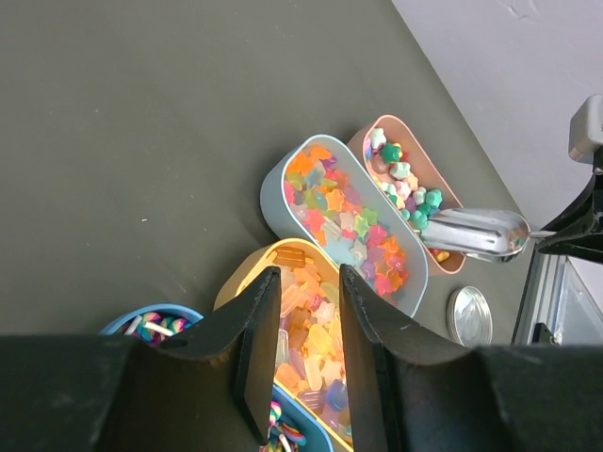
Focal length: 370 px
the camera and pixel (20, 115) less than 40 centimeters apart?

Yes

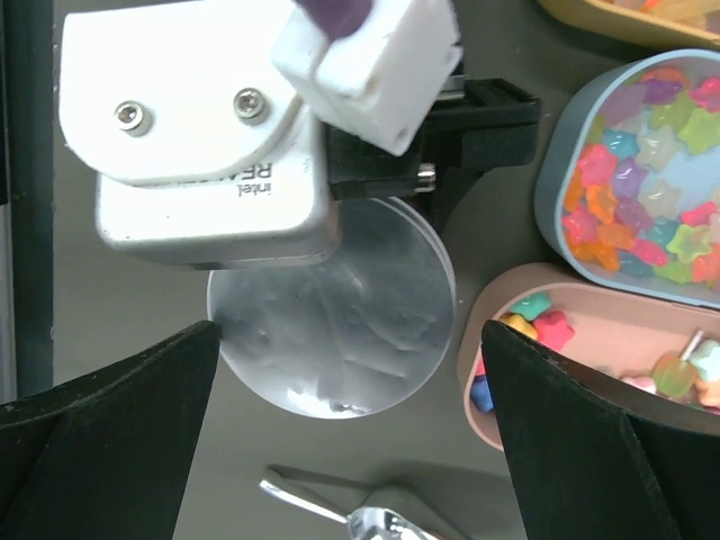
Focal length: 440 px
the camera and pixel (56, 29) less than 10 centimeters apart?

No

